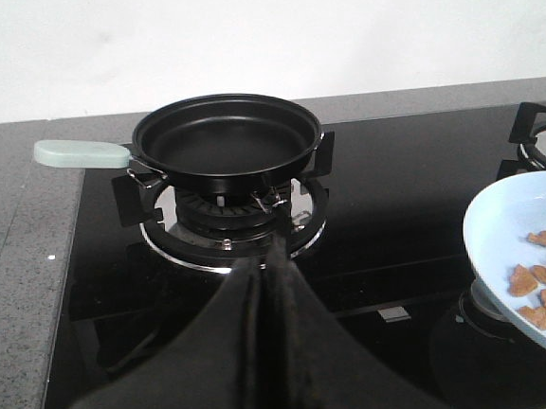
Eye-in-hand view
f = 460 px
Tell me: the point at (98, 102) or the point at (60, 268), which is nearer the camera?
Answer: the point at (60, 268)
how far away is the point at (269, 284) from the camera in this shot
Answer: 11.2 cm
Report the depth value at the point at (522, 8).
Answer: 71.1 cm
